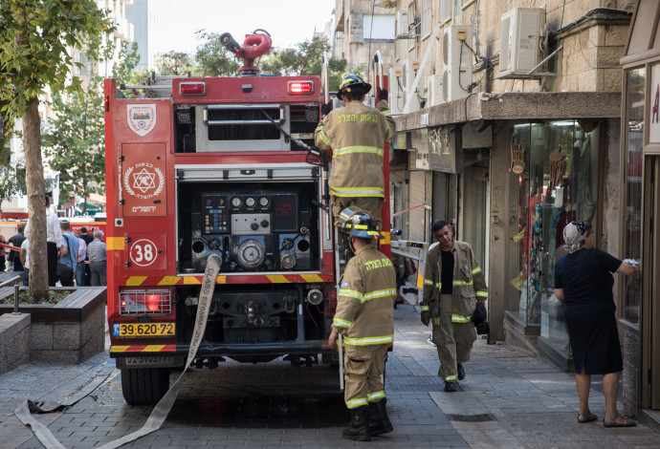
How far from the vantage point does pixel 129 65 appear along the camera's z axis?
2398 cm

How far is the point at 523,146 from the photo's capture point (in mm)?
10383

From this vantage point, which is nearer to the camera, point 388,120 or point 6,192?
point 388,120

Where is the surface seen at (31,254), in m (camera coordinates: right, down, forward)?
(-3.75, 0.38, 9.88)

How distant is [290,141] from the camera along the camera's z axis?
6.96 meters

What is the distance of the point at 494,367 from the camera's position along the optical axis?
917 centimetres

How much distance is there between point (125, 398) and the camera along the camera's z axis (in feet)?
23.3

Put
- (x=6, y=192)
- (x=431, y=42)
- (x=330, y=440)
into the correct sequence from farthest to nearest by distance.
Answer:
(x=6, y=192)
(x=431, y=42)
(x=330, y=440)

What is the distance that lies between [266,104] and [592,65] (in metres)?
3.86

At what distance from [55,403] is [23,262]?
798 cm

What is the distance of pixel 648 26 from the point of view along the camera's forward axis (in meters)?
6.19

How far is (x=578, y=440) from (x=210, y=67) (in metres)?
21.2

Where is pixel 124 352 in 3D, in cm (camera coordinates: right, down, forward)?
(-172, 108, 660)

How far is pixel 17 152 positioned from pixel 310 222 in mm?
29045

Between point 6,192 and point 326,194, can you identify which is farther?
point 6,192

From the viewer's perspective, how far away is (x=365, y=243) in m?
6.07

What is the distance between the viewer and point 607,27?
8445 mm

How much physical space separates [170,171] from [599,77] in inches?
186

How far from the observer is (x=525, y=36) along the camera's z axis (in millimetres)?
9875

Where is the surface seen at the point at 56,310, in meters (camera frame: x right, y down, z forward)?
(-3.19, 1.01, 9.20)

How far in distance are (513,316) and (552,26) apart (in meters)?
3.89

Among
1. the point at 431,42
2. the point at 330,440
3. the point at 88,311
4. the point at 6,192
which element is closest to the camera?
the point at 330,440

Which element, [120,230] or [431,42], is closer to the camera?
[120,230]
